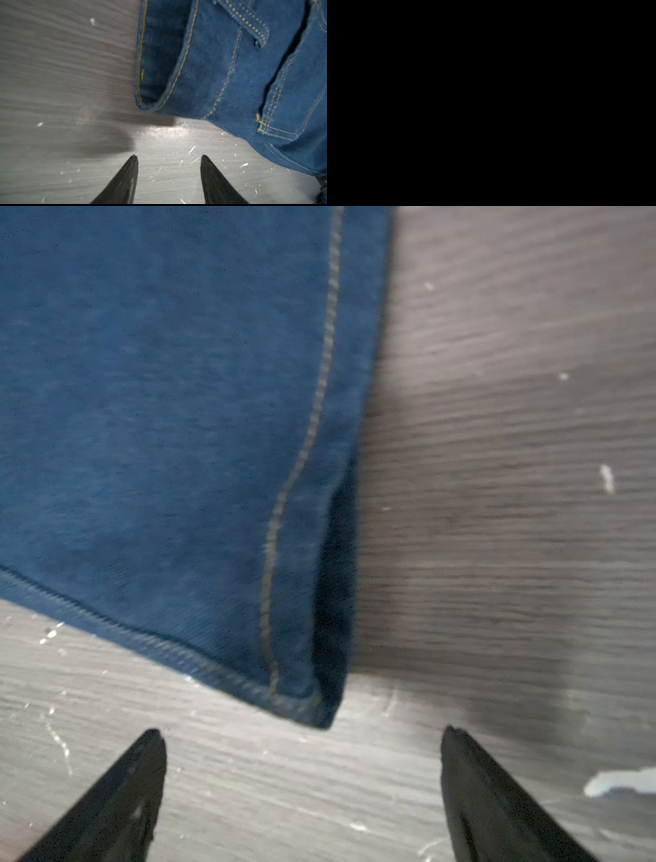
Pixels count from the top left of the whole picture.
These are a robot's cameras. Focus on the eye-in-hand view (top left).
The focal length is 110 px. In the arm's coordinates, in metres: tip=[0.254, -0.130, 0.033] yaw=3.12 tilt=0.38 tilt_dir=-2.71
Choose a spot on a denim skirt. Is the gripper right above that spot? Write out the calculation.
Denim skirt: at (239, 79)
Spot straight below the gripper: (159, 147)
Offset right in the image: about 0.069 m
Offset up in the image: about 0.060 m
Image right, in the arm's axes = (cos(yaw), sin(yaw)) = (cos(3.12), sin(3.12)) = (-1.000, 0.022)
Image up, in the arm's axes = (-sin(yaw), cos(yaw)) = (-0.022, -1.000)
Move = offset right * image right + offset up * image up = 0.069 * (-1.000, 0.022) + 0.060 * (-0.022, -1.000) = (-0.070, -0.058) m
Target = tip + move = (0.254, -0.130) + (-0.070, -0.058) = (0.184, -0.188) m
Length of the move = sqrt((-0.070)^2 + (-0.058)^2) = 0.091 m
Lined up (within 0.02 m)? 0.091 >= 0.02, so no
